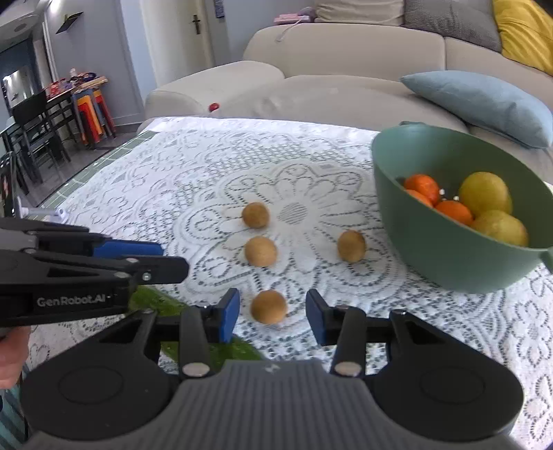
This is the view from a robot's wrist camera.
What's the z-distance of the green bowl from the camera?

around 133 mm

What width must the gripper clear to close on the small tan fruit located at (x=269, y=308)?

around 24 mm

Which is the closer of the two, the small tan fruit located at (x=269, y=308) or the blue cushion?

the small tan fruit

